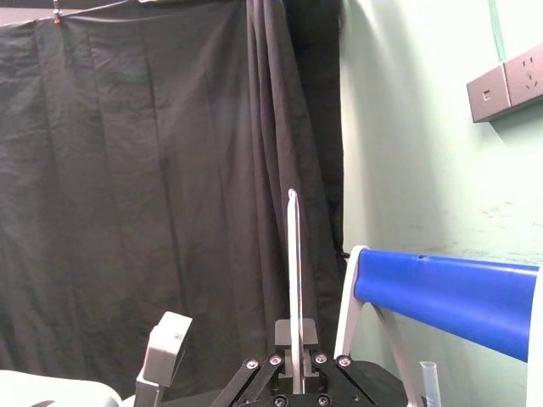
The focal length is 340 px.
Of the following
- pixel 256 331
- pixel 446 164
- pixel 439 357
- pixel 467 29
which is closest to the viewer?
pixel 467 29

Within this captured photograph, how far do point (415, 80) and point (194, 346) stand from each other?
3.513ft

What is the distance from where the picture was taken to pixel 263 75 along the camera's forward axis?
0.989m

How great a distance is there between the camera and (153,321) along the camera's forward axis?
3.724 feet

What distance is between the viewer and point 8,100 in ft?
3.796

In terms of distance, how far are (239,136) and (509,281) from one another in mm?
999

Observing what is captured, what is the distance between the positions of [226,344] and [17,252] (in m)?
0.786

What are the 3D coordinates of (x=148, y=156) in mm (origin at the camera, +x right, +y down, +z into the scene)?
(-439, -182, 1154)

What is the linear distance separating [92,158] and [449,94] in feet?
3.637

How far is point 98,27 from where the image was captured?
116.8 cm

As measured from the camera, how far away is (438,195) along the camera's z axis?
86.4cm

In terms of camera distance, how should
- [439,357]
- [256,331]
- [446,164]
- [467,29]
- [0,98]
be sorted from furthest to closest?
1. [0,98]
2. [256,331]
3. [439,357]
4. [446,164]
5. [467,29]

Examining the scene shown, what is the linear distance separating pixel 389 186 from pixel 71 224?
1.076 m

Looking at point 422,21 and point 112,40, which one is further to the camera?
point 112,40

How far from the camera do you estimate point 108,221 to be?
114.2 centimetres

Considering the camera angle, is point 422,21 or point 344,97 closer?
point 422,21

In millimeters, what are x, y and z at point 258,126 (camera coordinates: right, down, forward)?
(-51, -257, 1044)

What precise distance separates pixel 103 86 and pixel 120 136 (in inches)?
7.56

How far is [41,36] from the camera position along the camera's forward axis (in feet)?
3.837

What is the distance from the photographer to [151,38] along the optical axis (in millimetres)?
1173

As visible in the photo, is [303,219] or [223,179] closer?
[303,219]

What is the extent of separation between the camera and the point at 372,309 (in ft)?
3.879

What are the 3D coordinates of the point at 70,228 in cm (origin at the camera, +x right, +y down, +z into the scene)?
(-70.1, 6.7, 114.0)
